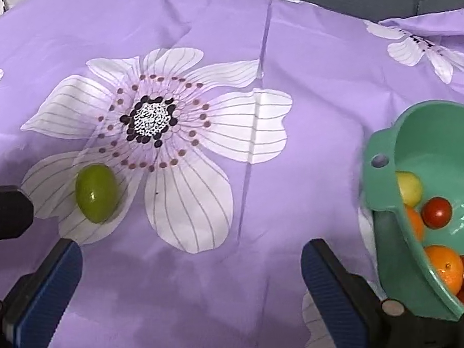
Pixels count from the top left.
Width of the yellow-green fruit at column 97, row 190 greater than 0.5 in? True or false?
True.
